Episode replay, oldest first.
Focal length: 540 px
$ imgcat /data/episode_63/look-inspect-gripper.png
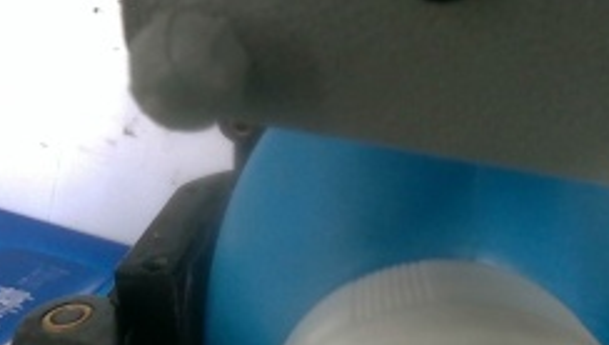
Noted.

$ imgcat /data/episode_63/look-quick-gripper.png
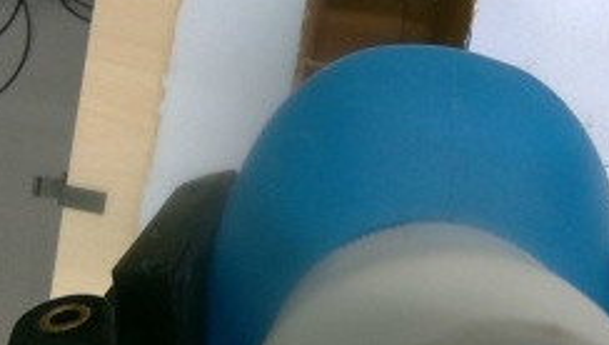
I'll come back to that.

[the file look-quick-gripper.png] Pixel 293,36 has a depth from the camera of 0.493 m.
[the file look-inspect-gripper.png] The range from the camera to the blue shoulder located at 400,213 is 0.068 m.
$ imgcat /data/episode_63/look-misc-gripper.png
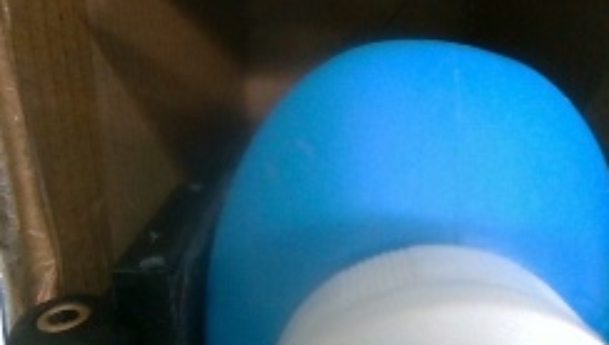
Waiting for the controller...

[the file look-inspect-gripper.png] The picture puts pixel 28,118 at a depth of 0.358 m.
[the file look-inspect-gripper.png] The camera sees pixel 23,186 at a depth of 0.369 m.
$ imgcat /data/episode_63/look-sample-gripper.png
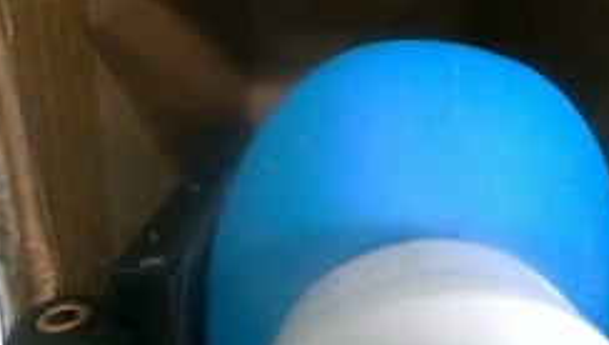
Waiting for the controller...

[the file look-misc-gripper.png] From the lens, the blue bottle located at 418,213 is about 0.070 m away.
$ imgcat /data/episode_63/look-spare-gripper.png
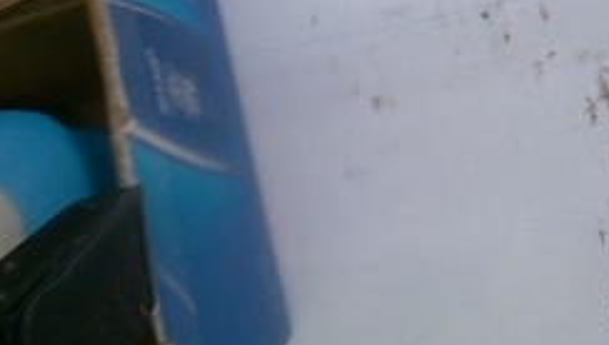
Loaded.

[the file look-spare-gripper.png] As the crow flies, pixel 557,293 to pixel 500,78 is 0.123 m.
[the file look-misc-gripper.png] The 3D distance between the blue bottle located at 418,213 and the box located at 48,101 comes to 0.054 m.
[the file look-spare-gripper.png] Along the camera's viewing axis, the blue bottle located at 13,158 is 0.152 m out.
